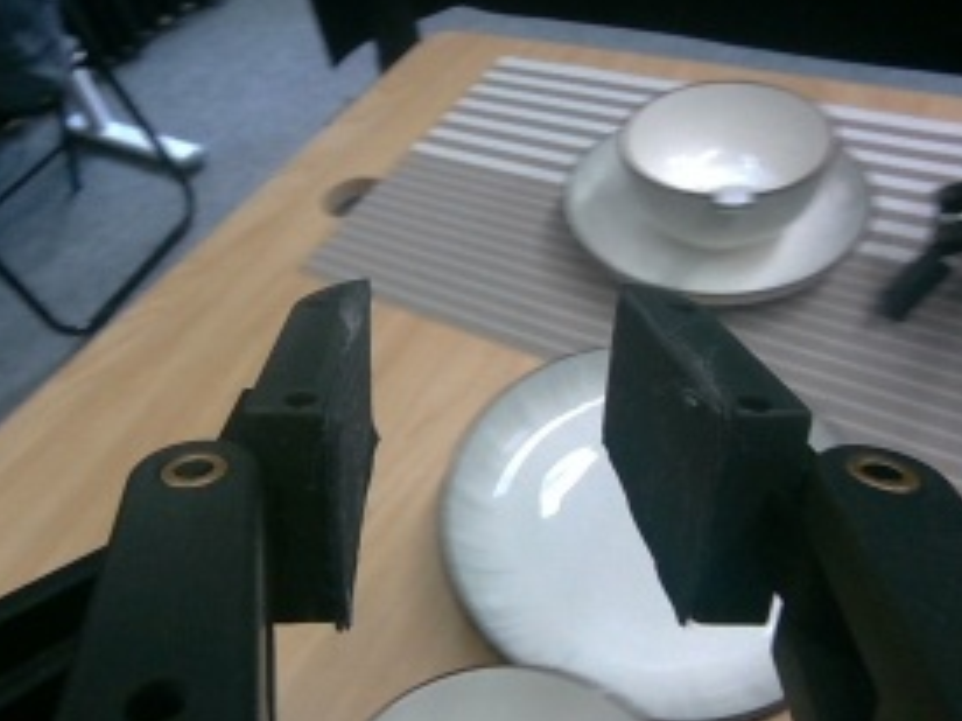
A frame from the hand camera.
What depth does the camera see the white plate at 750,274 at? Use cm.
44.4
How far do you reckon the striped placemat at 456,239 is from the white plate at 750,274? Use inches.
7.5
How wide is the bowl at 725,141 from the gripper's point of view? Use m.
0.117
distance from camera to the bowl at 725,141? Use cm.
47.1
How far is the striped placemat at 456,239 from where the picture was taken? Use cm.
52.8
